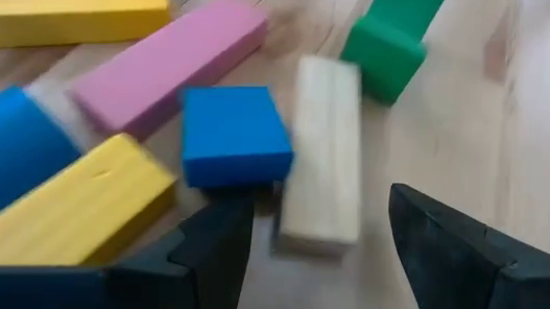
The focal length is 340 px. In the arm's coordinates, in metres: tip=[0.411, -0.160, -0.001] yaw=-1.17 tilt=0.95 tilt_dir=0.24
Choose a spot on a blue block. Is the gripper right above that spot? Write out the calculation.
Blue block: pixel (237, 148)
Where the gripper would land: (325, 200)
Error right in the picture: about -0.030 m
Error up in the picture: about 0.006 m
Picture right, in the arm's axes = (cos(yaw), sin(yaw)) = (cos(-1.17), sin(-1.17)) = (0.390, -0.921)
Picture up, in the arm's axes = (-sin(yaw), cos(yaw)) = (0.921, 0.390)
Move = error right * picture right + error up * picture up = -0.030 * (0.390, -0.921) + 0.006 * (0.921, 0.390) = (-0.006, 0.030) m
New position = tip + move = (0.411, -0.160) + (-0.006, 0.030) = (0.405, -0.130) m
Length of the move = sqrt((-0.006)^2 + 0.030^2) = 0.031 m
Lined up (within 0.02 m)? 0.031 >= 0.02, so no
